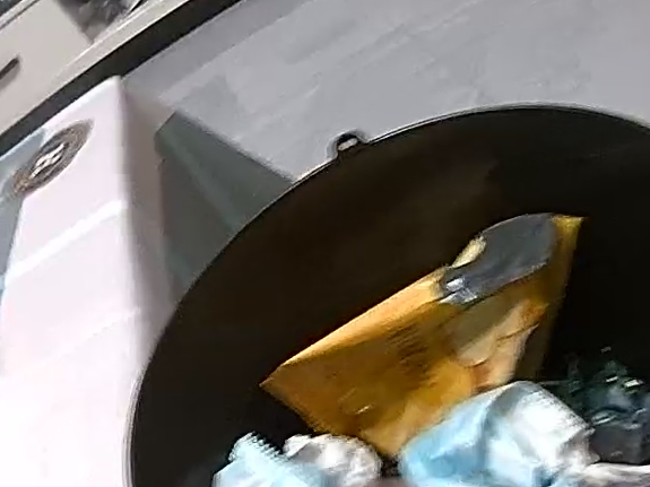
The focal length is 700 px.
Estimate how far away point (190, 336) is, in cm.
28.1
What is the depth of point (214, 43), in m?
1.674
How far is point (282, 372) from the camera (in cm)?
28.9
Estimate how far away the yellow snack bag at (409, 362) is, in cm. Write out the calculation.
Real size ≈ 13.7 cm
Edge pixels: (311, 427), (573, 256)
Size in the image = sqrt((573 - 311)^2 + (427 - 256)^2) = 313 px
Distance = focal length * real size / size in the image = 700 * 13.7 / 313 = 30.6 cm
